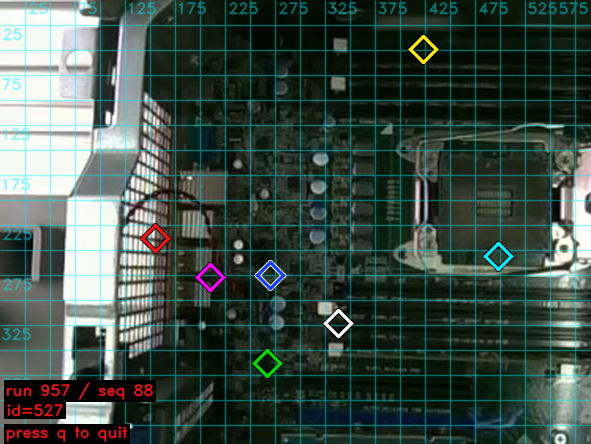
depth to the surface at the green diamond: 32.8 cm
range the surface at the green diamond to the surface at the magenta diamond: 5.4 cm
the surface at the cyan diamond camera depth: 32.3 cm
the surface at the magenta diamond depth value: 32.3 cm
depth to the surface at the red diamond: 27.7 cm
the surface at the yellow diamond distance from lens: 33.3 cm
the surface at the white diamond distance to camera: 32.2 cm
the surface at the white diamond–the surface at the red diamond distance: 10.5 cm
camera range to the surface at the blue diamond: 33.0 cm
